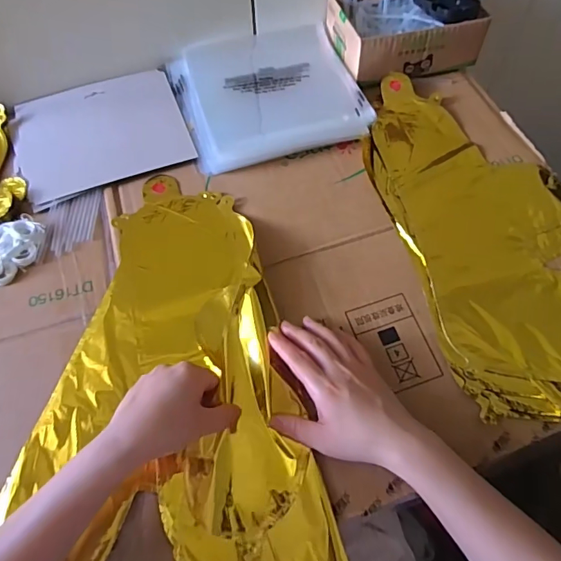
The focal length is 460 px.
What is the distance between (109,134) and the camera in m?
0.584

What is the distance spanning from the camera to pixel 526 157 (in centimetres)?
56.1

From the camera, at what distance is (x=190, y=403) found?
38.1 cm

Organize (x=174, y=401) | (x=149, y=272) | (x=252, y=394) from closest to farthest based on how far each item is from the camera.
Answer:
1. (x=174, y=401)
2. (x=252, y=394)
3. (x=149, y=272)

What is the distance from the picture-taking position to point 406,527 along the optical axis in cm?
63.0

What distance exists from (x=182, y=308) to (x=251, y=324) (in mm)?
81

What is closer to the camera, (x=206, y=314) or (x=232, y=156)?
(x=206, y=314)

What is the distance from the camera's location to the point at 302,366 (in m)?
0.405

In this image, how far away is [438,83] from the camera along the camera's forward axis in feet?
2.050

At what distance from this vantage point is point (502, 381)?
0.445m

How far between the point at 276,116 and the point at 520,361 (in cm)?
39.0

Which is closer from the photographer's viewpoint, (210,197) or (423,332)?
(423,332)

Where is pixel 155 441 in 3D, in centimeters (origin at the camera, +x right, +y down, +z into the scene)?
(-9.4, 11.9, 35.5)

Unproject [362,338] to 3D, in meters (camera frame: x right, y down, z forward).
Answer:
(0.082, 0.056, 0.463)

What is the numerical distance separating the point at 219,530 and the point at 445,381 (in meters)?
0.239

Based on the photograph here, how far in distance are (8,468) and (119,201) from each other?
11.36 inches

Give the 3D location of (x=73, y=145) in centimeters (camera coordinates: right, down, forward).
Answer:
(-26.0, -17.1, 57.5)

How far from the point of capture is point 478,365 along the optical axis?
1.475ft

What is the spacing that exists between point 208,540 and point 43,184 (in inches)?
16.71

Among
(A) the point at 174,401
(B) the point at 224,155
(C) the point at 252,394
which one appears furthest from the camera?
(B) the point at 224,155

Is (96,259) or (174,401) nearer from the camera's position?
(174,401)

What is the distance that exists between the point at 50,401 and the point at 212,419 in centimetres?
16.3

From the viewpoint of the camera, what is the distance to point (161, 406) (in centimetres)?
36.3
